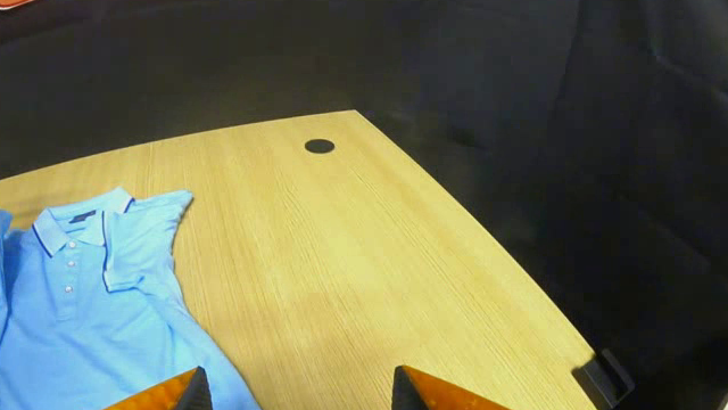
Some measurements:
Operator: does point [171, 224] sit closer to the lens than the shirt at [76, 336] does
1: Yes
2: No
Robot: 2
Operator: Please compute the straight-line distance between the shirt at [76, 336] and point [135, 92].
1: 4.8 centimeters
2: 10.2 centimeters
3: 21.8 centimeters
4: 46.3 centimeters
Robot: 4
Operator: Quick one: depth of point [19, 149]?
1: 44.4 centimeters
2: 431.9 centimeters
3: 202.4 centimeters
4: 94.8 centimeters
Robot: 1
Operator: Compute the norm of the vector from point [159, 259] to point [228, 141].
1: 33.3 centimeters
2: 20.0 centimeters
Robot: 1
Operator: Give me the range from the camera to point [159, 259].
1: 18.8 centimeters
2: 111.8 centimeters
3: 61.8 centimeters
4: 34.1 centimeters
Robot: 4
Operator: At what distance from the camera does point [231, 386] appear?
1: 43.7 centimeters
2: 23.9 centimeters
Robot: 2
